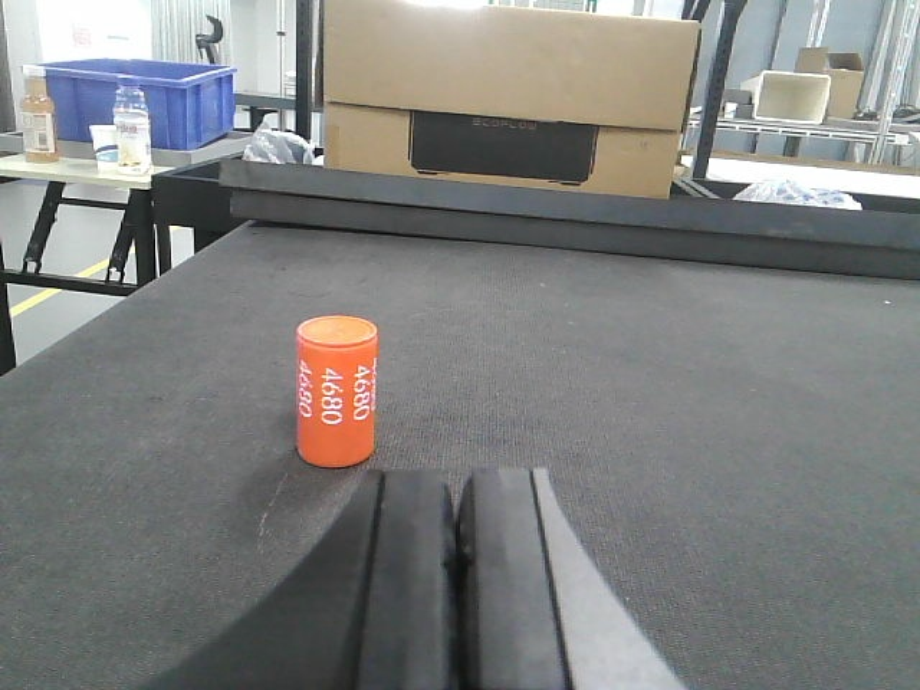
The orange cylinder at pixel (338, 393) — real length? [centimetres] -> Probably 8.7 centimetres.
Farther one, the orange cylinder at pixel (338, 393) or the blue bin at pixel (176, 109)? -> The blue bin sits farther back.
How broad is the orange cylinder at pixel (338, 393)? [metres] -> It's about 0.044 metres across.
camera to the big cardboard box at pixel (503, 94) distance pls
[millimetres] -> Roughly 884 millimetres.
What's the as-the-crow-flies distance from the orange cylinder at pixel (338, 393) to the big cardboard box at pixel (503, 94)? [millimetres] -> I get 602 millimetres.
